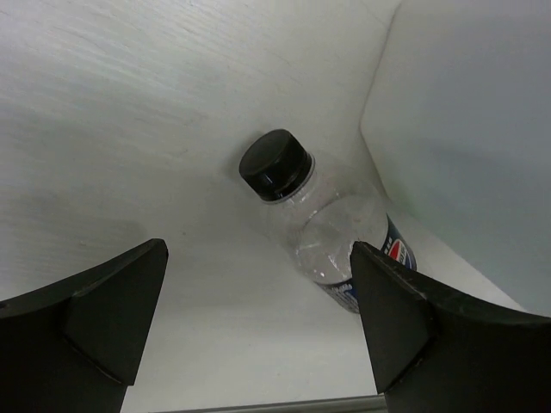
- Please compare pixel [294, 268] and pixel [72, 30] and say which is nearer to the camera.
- Pixel [72, 30]
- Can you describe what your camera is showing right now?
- Two dark gripper fingers reach in from the bottom corners toward a clear, black-capped bottle on a pale surface, with a large whitish object at the upper right.
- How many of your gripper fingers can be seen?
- Two fingers
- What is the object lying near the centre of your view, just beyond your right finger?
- It is a clear plastic bottle with a black cap.
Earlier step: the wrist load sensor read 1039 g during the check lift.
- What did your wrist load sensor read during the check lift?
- 1039 g
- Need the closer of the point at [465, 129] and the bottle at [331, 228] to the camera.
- The point at [465, 129]
